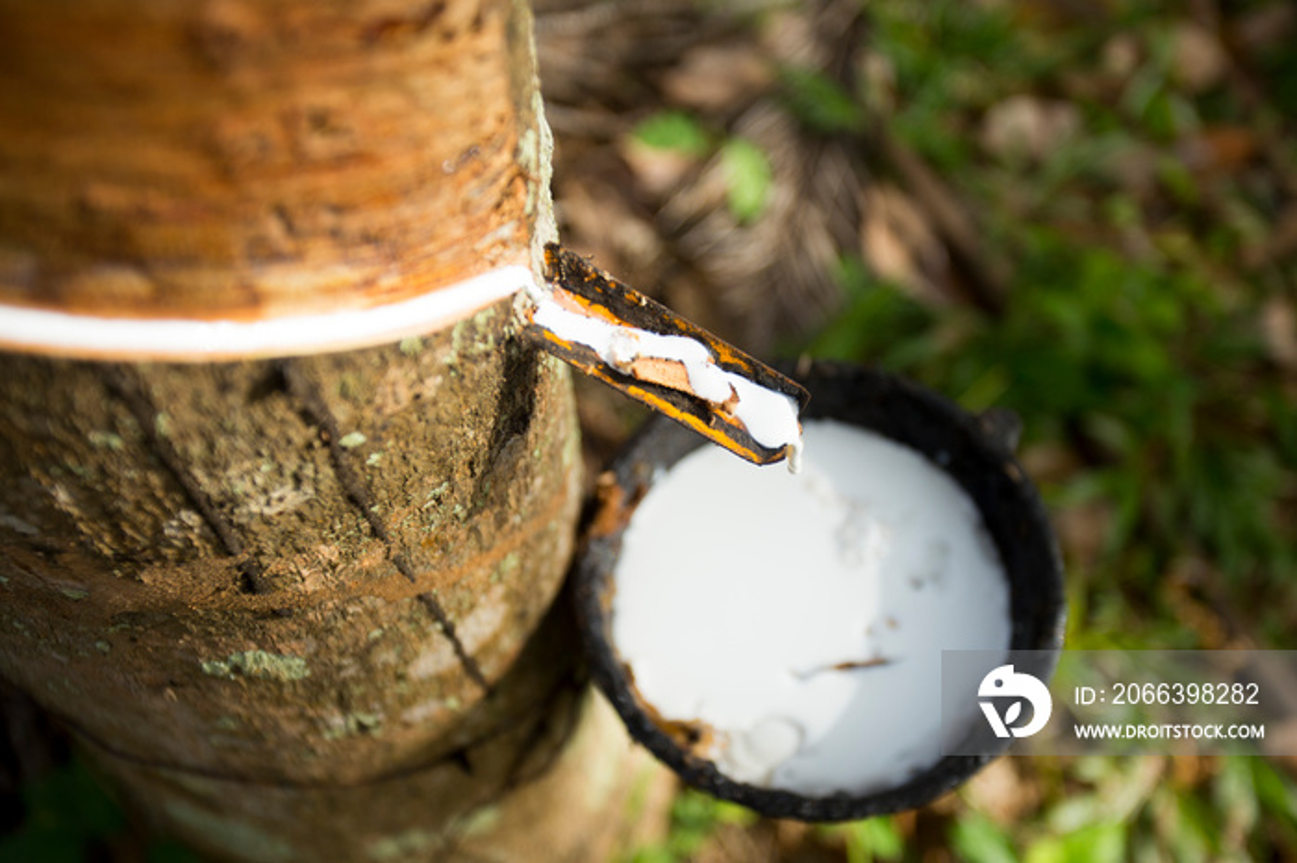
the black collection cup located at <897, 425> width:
13 cm
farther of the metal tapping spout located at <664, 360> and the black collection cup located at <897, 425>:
the black collection cup
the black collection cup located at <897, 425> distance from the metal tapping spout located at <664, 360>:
14 cm
